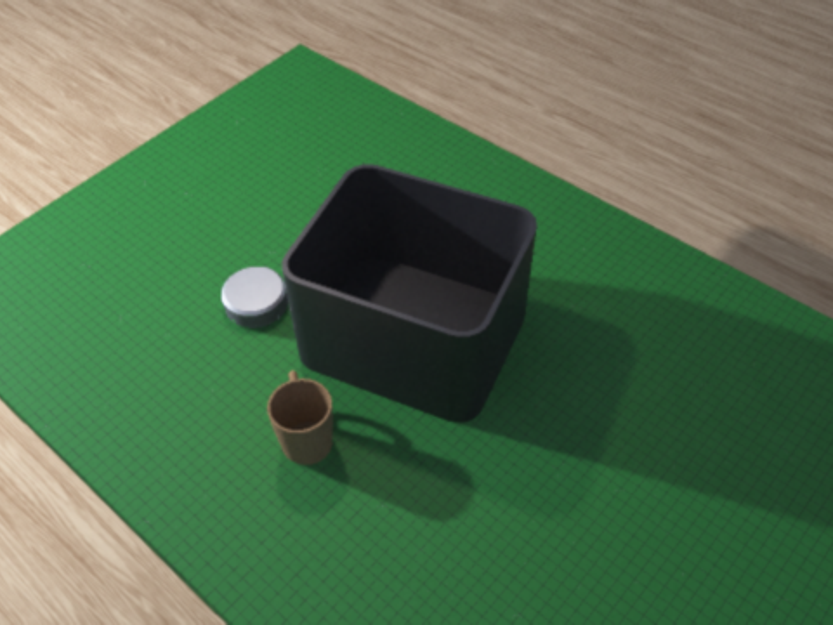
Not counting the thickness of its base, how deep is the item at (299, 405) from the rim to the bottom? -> 0.079 m
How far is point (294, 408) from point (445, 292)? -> 0.275 m
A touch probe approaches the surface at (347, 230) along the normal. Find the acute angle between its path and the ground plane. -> 0 deg
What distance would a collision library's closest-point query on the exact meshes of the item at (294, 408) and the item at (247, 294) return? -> 0.122 m
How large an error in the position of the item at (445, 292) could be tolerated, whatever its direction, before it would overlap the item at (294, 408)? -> 0.042 m
